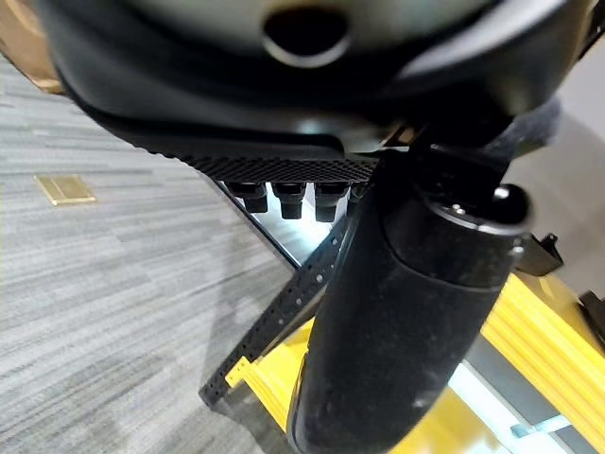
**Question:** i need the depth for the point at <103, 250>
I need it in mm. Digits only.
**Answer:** 748

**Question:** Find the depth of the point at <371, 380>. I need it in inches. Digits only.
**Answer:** 2.7

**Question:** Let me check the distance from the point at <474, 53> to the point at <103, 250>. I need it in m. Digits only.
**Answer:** 0.908

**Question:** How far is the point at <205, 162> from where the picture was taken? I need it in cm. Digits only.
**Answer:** 8.2

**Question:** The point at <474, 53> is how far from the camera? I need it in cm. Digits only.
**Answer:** 4.2

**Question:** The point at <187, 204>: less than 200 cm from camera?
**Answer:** yes

